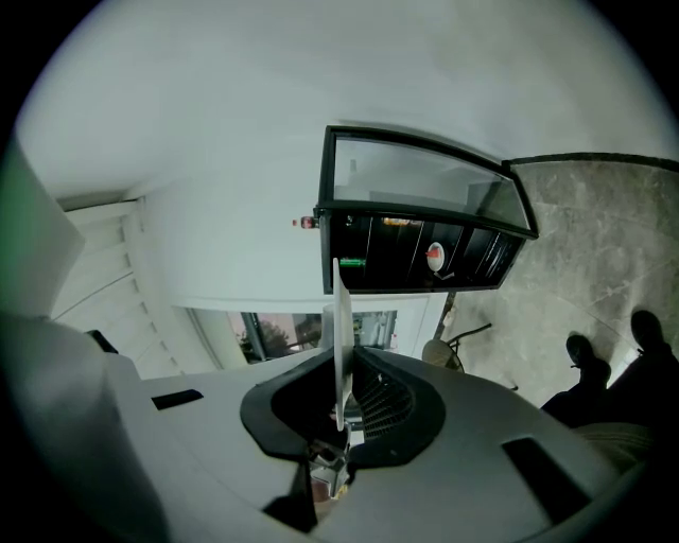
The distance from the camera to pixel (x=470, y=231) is 70.9 centimetres.
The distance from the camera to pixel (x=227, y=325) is 136.6 centimetres.
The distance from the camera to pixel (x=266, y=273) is 96.9 centimetres.
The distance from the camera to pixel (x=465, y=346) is 100.1 centimetres.
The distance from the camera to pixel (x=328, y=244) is 54.5 centimetres.
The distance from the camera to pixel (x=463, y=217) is 43.5 centimetres.
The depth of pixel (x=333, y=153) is 47.1 centimetres.
